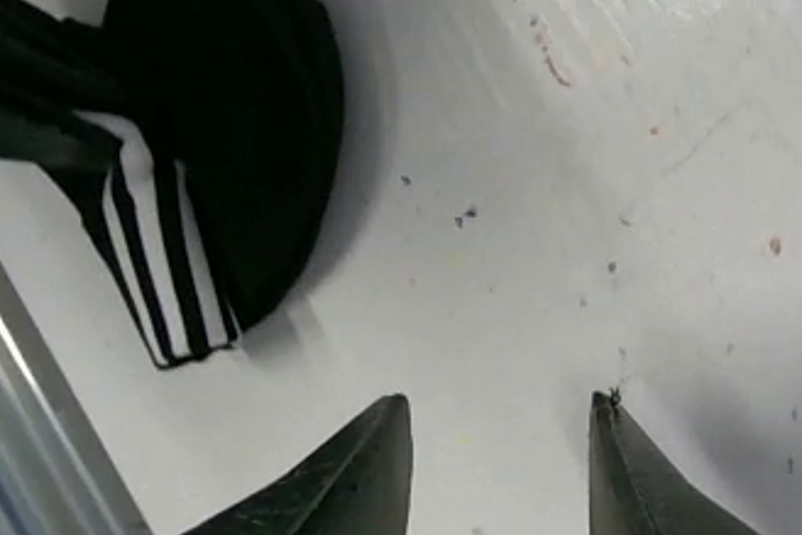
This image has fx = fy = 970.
**Question:** Along the direction of approach, how far does the sock at pixel x=231, y=76 lie ahead of the tips? Answer in cm. Return JSON.
**Answer:** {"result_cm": 8.6}

**Question:** Gripper needs to go left or right to reach the sock at pixel x=231, y=76? Return JSON.
**Answer:** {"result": "left"}

